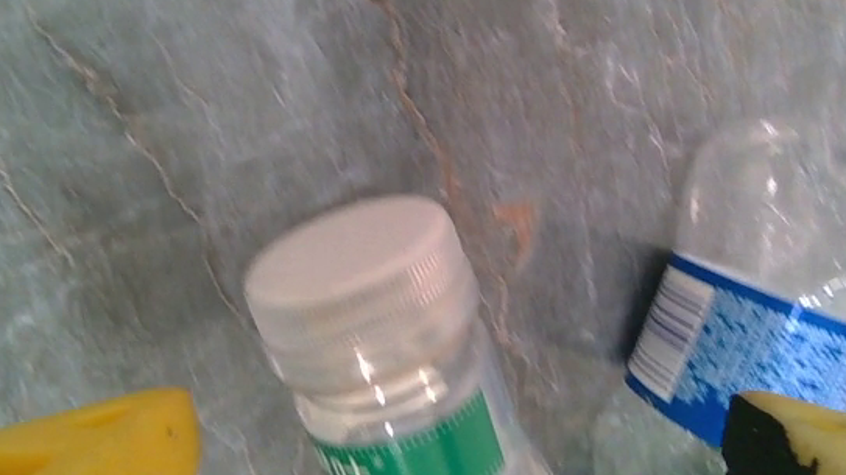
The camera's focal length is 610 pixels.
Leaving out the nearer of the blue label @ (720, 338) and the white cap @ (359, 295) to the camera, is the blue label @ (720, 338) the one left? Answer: Yes.
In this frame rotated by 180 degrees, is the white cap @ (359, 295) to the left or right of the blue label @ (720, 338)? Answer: Right.
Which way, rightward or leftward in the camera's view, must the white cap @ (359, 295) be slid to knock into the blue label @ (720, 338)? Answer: Rightward.
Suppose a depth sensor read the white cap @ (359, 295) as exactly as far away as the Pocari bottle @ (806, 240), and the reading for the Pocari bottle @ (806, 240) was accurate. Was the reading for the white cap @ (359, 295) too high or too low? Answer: Too high.
